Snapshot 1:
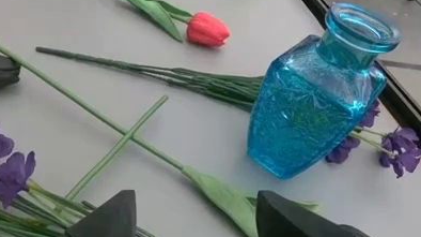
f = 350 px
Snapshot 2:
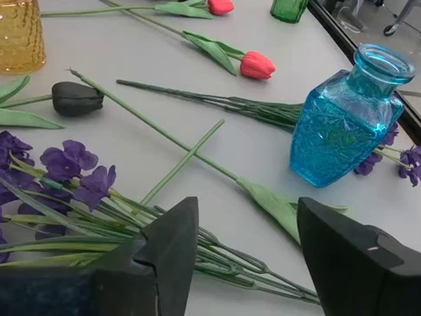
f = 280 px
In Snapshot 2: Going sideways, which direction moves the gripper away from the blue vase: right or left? left
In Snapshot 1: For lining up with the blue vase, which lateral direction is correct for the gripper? right
